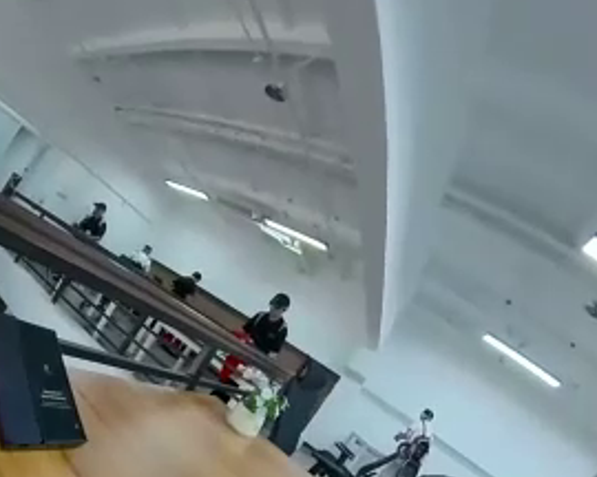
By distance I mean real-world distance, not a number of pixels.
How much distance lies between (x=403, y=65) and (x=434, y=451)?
4828 mm

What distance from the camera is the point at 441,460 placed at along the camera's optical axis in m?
4.093

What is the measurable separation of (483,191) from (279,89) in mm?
2138

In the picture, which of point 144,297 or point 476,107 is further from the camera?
point 476,107

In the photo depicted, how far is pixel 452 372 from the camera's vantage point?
4.748 meters

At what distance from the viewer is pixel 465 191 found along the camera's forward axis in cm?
355.8

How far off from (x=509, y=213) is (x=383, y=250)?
1.695 meters

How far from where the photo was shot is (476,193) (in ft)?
11.424

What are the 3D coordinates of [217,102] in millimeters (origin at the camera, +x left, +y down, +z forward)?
(1008, -1870, 4587)

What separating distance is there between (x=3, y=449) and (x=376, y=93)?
1.625 m

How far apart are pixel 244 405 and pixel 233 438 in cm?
11.2

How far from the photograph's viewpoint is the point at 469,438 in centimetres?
420.8

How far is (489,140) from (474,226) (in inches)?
44.66

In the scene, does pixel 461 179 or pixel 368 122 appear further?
pixel 461 179

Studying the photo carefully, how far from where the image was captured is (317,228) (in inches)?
212.73

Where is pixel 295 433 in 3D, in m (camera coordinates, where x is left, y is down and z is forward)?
(-0.020, 1.136, 1.759)

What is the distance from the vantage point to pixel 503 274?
13.228 ft

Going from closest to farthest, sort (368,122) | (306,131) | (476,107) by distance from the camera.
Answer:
1. (368,122)
2. (476,107)
3. (306,131)

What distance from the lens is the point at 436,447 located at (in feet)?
13.799

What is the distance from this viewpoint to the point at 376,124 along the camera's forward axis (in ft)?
5.293

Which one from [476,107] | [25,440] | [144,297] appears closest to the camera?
[25,440]

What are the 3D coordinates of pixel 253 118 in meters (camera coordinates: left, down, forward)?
(0.540, -1.577, 4.504)

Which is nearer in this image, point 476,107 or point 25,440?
point 25,440
